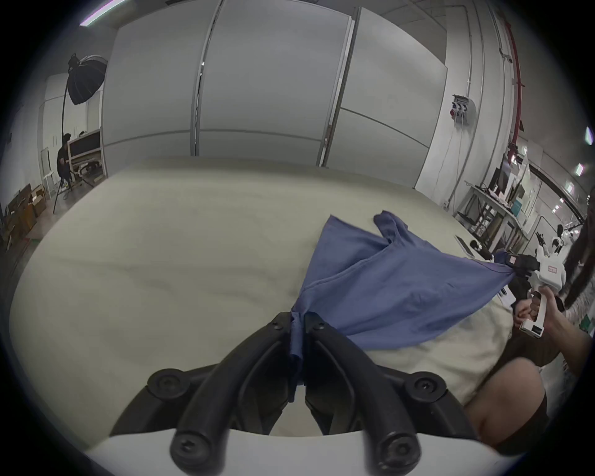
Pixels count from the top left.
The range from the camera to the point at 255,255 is 31.0 cm.
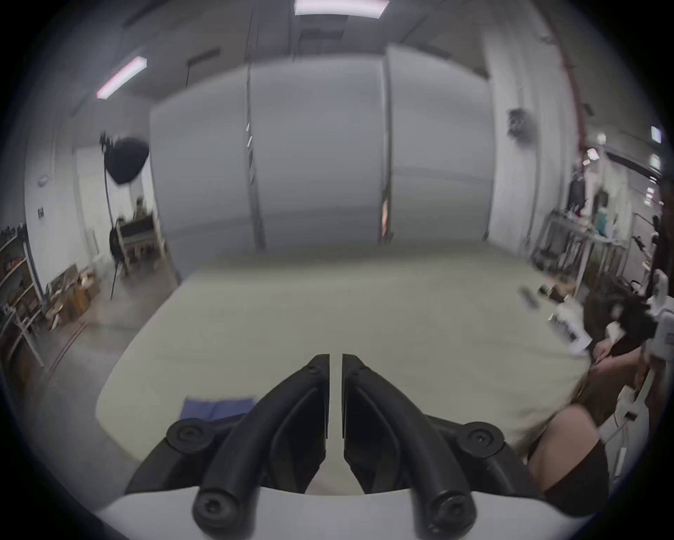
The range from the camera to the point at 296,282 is 84.6 cm.
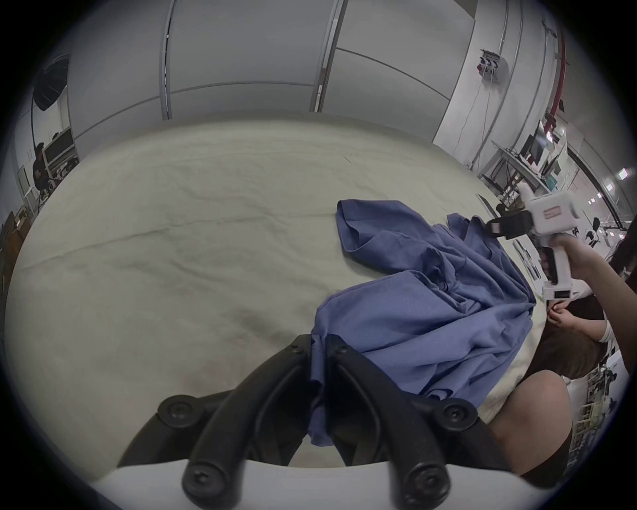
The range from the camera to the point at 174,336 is 12.6 cm.
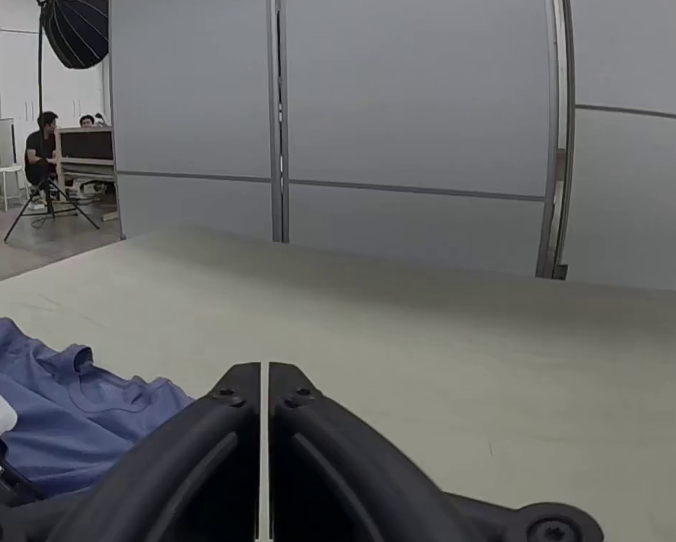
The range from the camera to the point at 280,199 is 158.6 cm.
